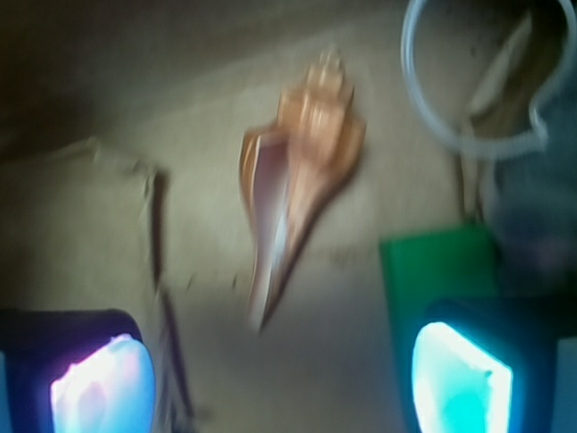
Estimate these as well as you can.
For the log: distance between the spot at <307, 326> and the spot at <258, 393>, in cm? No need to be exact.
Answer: 3
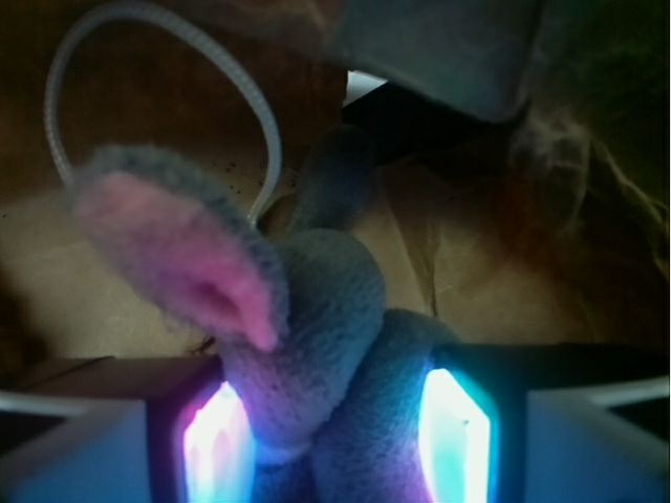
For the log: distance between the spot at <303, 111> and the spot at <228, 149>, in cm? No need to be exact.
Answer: 2
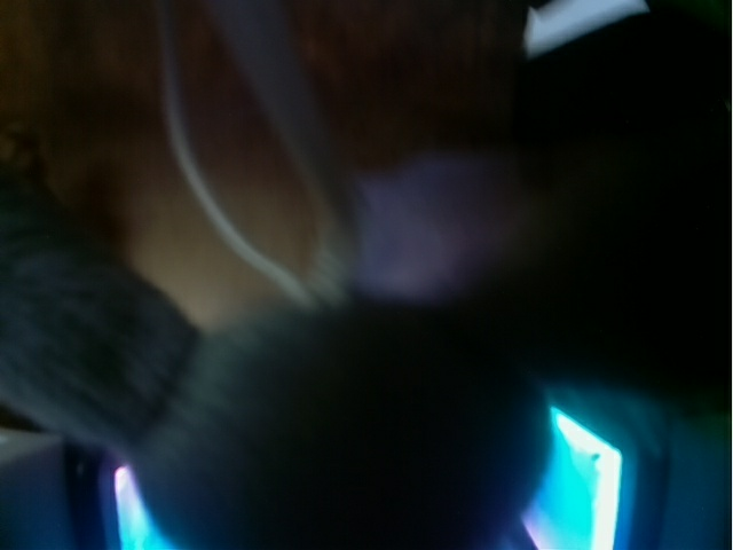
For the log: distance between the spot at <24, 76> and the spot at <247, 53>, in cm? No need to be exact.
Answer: 4
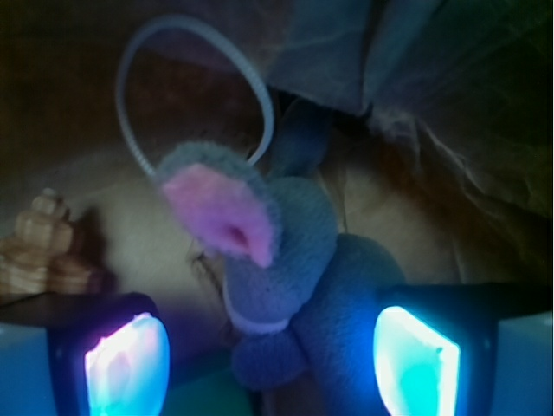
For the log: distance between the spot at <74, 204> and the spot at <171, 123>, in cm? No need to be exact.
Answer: 4
